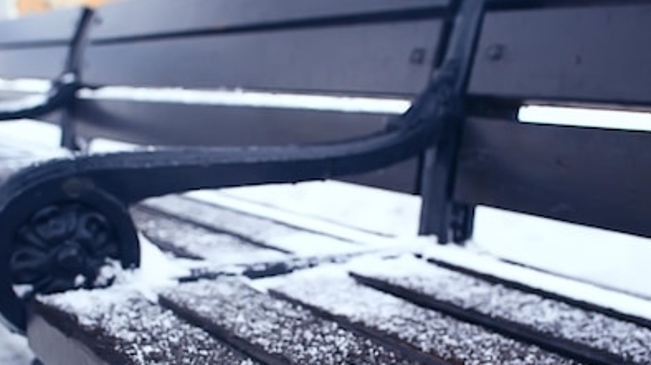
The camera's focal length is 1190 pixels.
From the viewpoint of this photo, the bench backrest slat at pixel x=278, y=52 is 284.4cm away.
